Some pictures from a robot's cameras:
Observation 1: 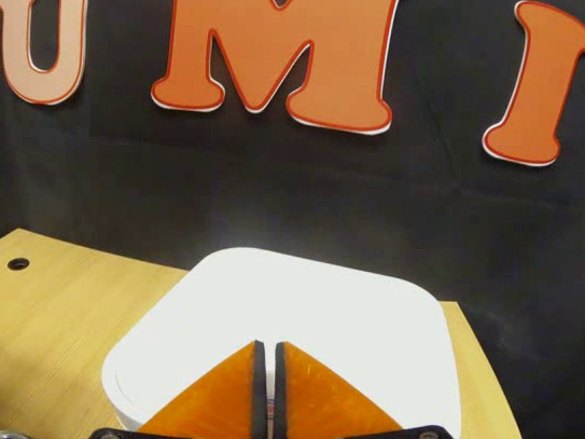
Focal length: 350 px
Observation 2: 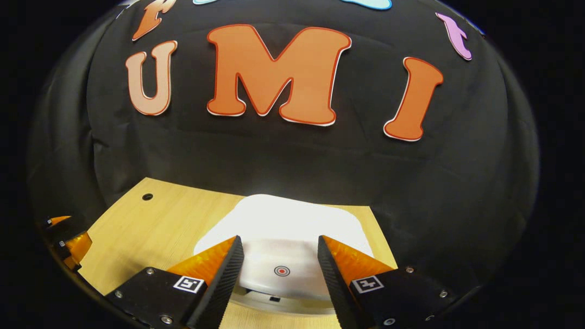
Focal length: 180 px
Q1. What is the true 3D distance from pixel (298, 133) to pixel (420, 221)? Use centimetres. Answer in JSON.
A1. {"result_cm": 67.5}

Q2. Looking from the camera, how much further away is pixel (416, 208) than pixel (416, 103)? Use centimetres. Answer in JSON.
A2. {"result_cm": 19.4}

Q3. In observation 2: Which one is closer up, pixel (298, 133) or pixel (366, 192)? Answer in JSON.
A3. {"result": "pixel (298, 133)"}

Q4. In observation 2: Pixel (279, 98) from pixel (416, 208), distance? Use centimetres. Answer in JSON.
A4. {"result_cm": 67.9}

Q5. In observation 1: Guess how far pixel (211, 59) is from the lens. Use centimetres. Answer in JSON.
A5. {"result_cm": 42.6}

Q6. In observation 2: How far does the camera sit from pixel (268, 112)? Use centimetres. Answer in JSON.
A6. {"result_cm": 44.1}

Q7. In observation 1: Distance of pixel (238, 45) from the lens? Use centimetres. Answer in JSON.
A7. {"result_cm": 41.3}

